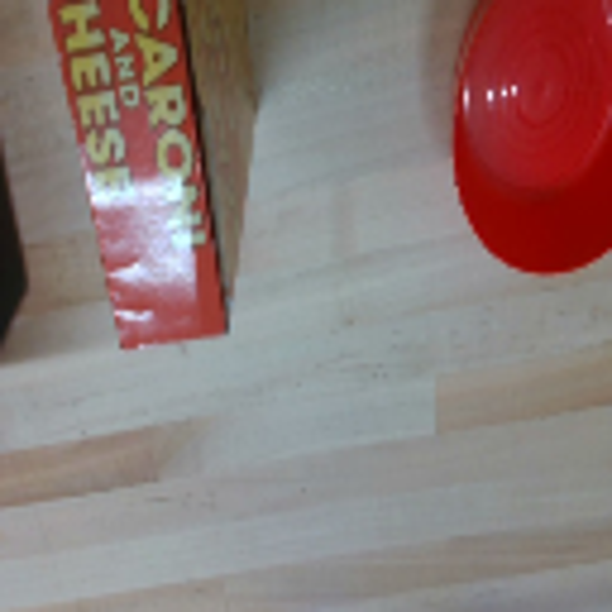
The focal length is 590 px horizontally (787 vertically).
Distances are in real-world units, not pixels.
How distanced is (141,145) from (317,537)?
12.62 inches

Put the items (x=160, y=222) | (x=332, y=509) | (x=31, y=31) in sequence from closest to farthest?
(x=160, y=222)
(x=31, y=31)
(x=332, y=509)

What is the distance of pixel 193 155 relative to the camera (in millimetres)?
171

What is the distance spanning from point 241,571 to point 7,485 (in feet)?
0.567

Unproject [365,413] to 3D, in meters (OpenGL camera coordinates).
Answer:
(0.040, -0.056, -0.403)

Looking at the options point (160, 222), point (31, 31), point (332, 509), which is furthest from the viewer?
point (332, 509)

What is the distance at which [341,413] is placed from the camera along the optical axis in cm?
40.2

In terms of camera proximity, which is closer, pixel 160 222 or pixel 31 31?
pixel 160 222

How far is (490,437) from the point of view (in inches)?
16.18

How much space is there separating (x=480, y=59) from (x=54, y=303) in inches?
10.71

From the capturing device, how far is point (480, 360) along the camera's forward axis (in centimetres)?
38.9

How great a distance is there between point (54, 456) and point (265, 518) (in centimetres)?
14.9

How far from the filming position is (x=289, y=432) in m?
0.407

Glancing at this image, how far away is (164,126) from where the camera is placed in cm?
16.8

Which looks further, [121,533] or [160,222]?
[121,533]

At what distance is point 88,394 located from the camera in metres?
0.391

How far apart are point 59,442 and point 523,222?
31.7 centimetres

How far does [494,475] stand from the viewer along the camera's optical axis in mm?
423

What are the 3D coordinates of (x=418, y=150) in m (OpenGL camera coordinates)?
(0.064, 0.066, -0.340)

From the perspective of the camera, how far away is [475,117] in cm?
33.5

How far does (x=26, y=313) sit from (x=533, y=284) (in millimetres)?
316

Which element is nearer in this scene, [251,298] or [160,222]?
[160,222]

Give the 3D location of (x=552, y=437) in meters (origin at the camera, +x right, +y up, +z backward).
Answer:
(0.170, -0.069, -0.413)
